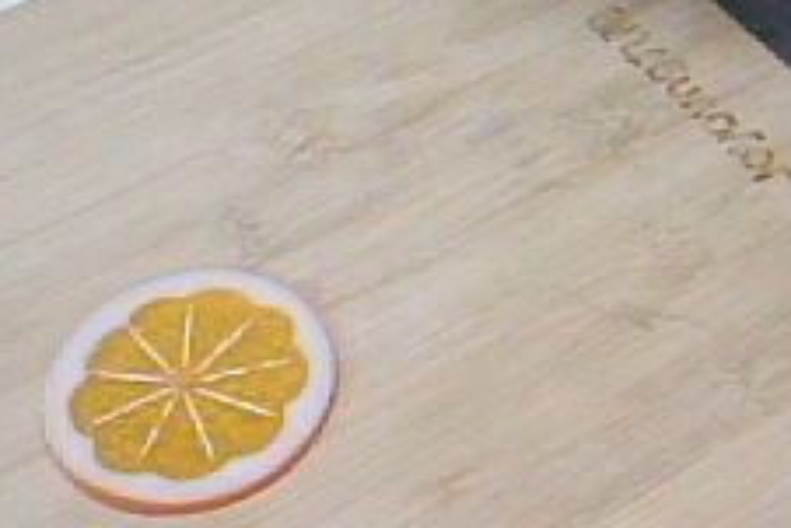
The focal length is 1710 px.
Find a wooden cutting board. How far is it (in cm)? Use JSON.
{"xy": [691, 368], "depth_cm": 34.7}
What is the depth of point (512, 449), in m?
0.335
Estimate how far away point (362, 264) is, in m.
0.367
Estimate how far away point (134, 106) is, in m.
0.399
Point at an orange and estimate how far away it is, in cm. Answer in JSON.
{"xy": [194, 386], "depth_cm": 34.1}
